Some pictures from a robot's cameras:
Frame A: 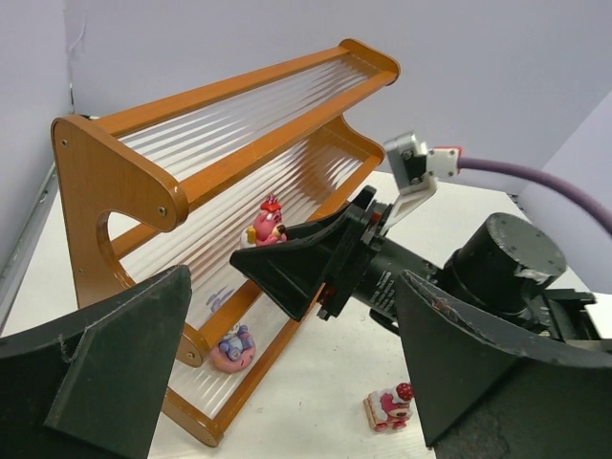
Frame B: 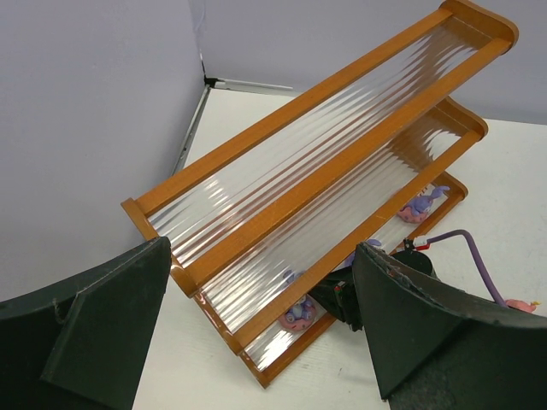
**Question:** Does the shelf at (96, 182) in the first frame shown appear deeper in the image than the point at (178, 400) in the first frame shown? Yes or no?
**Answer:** no

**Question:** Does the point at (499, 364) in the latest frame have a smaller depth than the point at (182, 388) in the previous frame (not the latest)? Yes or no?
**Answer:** yes

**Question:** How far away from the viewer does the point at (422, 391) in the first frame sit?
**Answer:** ~11.4 centimetres

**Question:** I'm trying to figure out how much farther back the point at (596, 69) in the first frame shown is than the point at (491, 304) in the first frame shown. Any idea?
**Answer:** ~62.2 centimetres

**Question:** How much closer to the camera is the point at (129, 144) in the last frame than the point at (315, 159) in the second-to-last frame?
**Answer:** 8.8 centimetres

